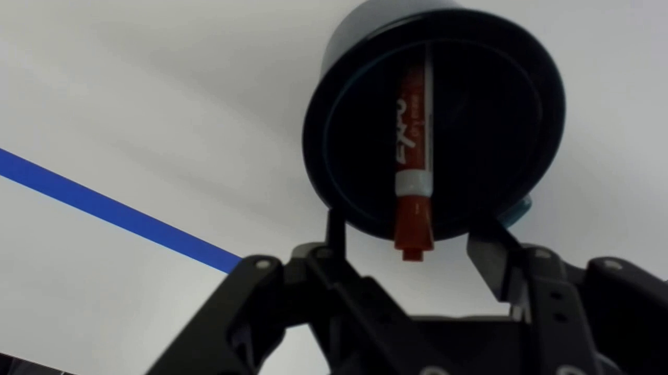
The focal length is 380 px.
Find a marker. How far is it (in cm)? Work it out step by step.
Position in the image: (414, 151)
Edges: (414, 65), (414, 261)
Span in the image = 261 - 65 = 196 px
True span: about 8.3 cm
Depth = focal length * true span / span in the image = 380 * 8.3 / 196 = 16.1 cm
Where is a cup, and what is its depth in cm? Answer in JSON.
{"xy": [551, 112], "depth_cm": 14.4}
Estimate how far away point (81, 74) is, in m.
0.226
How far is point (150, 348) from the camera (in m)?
0.382
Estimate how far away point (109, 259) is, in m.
0.311
